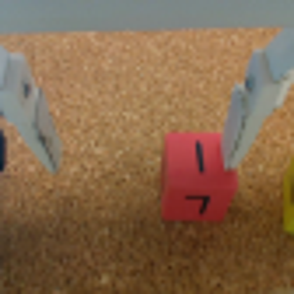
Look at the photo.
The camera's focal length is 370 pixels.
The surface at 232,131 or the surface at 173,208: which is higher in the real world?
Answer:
The surface at 232,131.
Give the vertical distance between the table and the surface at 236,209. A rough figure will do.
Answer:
Roughly 0 inches.
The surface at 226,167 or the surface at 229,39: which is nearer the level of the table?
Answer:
The surface at 229,39.
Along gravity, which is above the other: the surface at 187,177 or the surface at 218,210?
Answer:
The surface at 187,177.
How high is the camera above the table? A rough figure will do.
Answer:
Roughly 7 inches.
